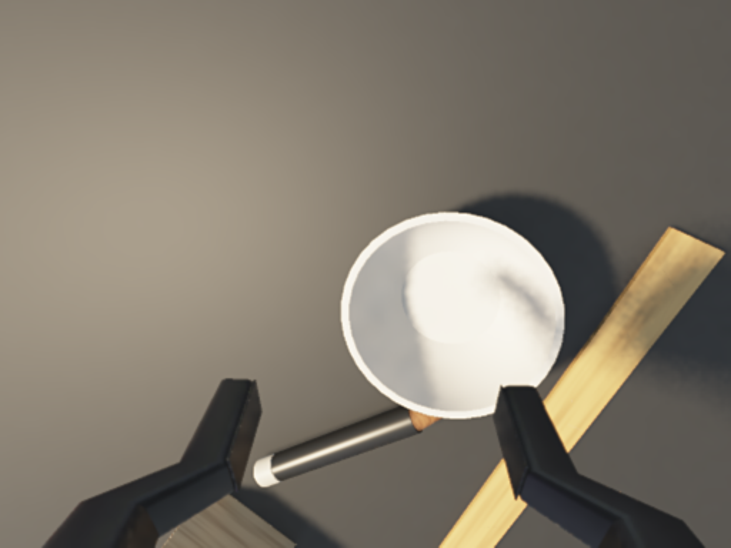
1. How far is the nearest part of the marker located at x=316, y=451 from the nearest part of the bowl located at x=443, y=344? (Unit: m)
About 0.014 m.
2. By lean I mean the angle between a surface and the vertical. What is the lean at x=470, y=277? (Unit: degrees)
About 90 deg.
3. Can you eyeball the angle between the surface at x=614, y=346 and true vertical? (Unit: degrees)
About 90 deg.
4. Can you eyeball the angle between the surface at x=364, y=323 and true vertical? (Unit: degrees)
About 24 deg.
